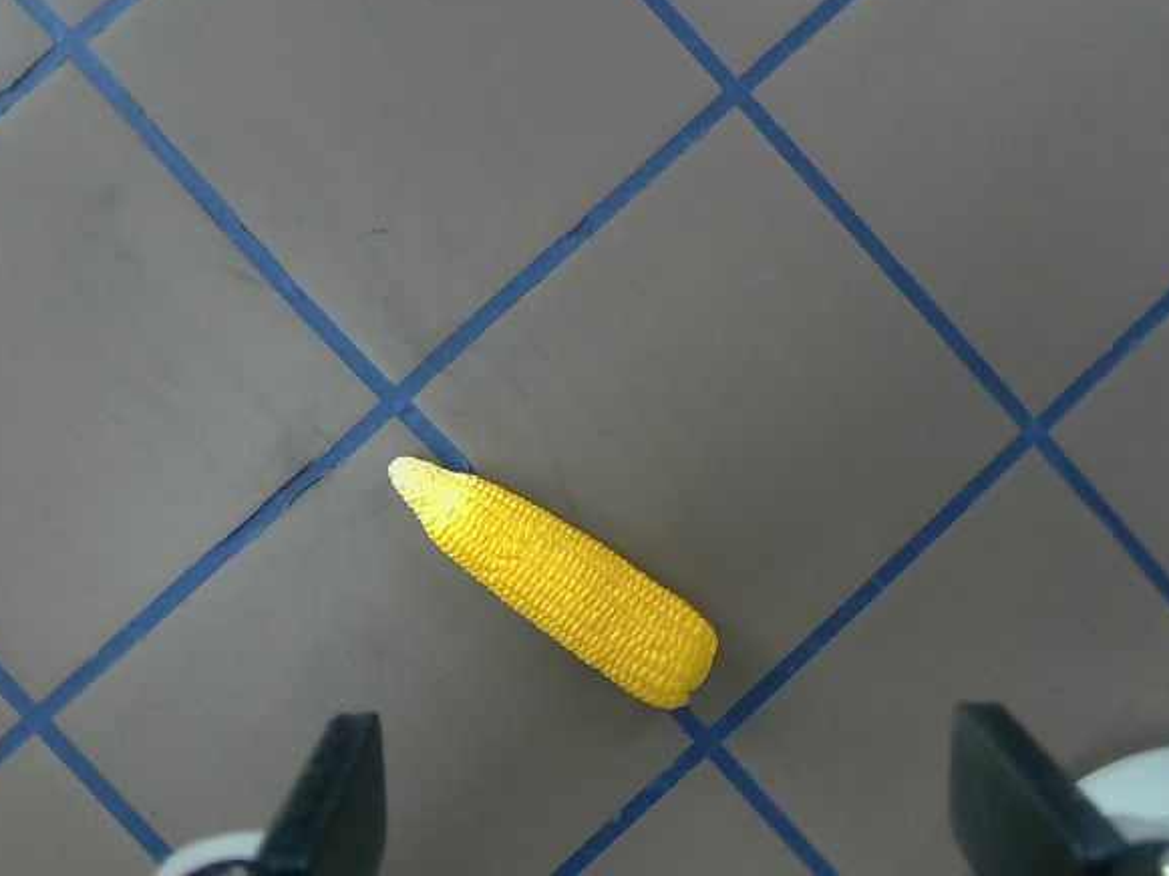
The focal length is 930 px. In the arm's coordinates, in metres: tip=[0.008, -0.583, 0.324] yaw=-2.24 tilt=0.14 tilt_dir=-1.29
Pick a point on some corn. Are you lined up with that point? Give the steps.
Corn: at (552, 572)
Where the gripper would land: (563, 519)
Offset right in the picture ≈ -0.006 m
Offset up in the picture ≈ -0.023 m
Picture right, in the arm's axes = (cos(yaw), sin(yaw)) = (cos(-2.24), sin(-2.24)) = (-0.620, -0.784)
Picture up, in the arm's axes = (-sin(yaw), cos(yaw)) = (0.784, -0.620)
Move = offset right × picture right + offset up × picture up = -0.006 × (-0.620, -0.784) + (-0.023) × (0.784, -0.620) = (-0.014, 0.019) m
Goal = tip + move = (0.008, -0.583) + (-0.014, 0.019) = (-0.006, -0.564) m
Distance to move = √((-0.014)² + 0.019²) = 0.024 m
Lined up (within 0.02 m)? 0.024 ≥ 0.02, so no
